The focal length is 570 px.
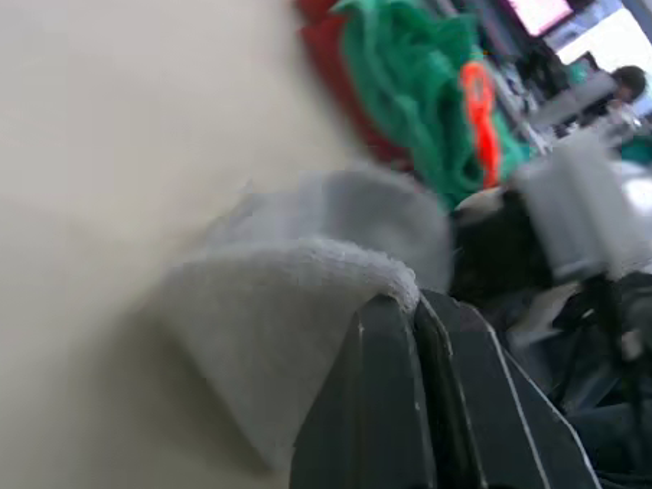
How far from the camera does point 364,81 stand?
0.338 m

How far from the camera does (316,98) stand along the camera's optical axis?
315mm

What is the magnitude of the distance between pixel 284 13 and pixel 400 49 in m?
0.075

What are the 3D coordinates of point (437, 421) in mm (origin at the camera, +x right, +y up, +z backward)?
(13, -20, -64)

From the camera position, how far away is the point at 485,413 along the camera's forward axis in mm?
61

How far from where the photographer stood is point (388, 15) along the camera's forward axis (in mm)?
363

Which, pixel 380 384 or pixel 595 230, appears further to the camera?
pixel 595 230

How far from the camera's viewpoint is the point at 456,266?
0.670 ft

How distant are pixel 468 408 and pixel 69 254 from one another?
0.117 meters

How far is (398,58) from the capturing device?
1.170 ft

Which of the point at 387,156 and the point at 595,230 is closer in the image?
the point at 595,230

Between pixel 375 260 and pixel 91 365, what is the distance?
0.081 m

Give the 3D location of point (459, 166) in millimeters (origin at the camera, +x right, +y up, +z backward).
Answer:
(86, 50, -365)

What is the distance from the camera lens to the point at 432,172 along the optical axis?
352 millimetres

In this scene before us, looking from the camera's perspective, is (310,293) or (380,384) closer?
(380,384)

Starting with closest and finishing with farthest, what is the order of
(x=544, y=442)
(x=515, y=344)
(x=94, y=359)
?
(x=544, y=442)
(x=94, y=359)
(x=515, y=344)

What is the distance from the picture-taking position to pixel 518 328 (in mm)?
215

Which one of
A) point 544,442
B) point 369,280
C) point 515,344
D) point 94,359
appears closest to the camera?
point 544,442

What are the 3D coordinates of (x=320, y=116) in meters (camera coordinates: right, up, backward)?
(-0.003, 0.068, -0.307)

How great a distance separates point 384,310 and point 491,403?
0.021m

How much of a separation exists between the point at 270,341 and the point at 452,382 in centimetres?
5.3

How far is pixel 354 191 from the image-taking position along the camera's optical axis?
0.566 feet
